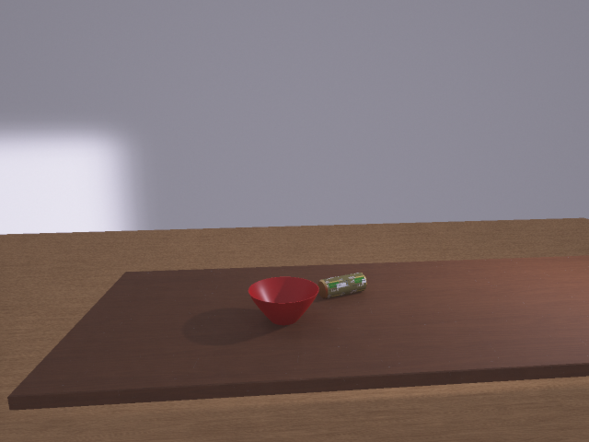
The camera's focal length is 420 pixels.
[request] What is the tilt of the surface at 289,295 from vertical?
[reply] 35°
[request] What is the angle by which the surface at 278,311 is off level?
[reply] 57°
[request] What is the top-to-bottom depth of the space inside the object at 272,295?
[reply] 0.073m
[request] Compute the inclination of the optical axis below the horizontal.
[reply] 12°
